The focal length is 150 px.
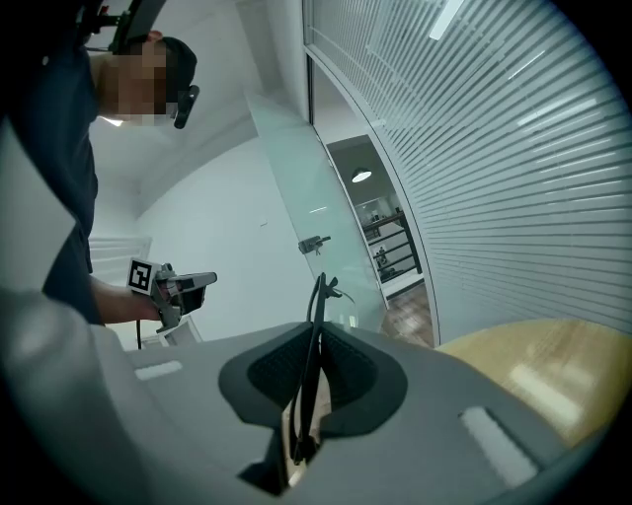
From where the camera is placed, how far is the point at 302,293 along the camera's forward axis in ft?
5.27

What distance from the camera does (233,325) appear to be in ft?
5.27

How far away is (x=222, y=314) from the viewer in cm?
160.0

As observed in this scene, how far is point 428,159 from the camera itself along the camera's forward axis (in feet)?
1.32

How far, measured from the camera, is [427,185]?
18.24 inches

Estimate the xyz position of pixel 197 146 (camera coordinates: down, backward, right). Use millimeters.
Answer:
(-1489, -1531, -1721)

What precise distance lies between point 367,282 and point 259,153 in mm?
1872

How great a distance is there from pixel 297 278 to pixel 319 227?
820 mm

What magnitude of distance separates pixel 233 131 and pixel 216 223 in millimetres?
1275

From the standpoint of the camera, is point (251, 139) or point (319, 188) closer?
point (319, 188)

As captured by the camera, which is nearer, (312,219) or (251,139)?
(312,219)

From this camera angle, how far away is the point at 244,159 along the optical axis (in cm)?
151.8

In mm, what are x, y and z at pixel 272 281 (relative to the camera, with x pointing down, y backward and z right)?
(352, -1593, -509)

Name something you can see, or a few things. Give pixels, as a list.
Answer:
- thin black-framed glasses (320, 295)

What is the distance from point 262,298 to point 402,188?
5.429 ft

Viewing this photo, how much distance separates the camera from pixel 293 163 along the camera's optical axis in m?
0.94

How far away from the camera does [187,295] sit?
25.0 cm

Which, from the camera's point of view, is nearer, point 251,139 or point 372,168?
point 251,139
